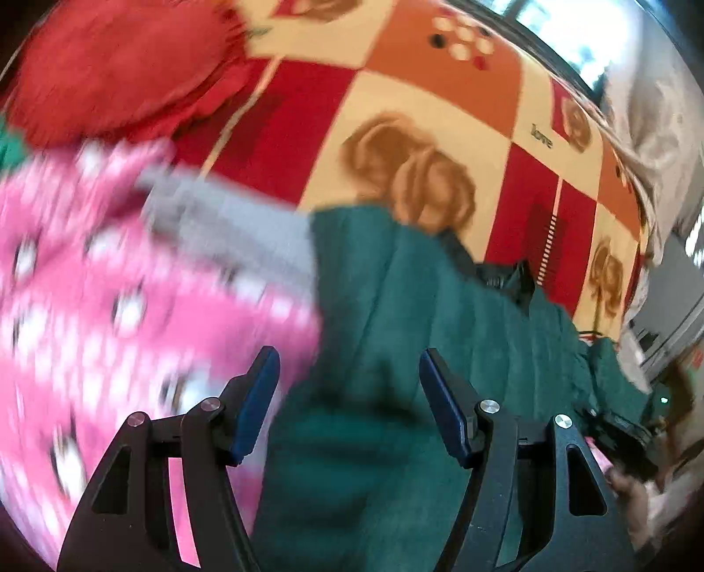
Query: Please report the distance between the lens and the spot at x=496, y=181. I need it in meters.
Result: Somewhere near 0.349 meters.
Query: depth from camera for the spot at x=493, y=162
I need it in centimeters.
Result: The camera is 34.2 centimeters from the spot at x=493, y=162.
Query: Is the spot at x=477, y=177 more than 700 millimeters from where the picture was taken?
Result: no
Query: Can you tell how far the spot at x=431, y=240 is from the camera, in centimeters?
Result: Around 31.9 centimeters.
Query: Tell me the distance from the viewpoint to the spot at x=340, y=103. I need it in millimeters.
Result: 313 millimeters.
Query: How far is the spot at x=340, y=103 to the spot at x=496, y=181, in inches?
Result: Around 10.1 inches, point to point.
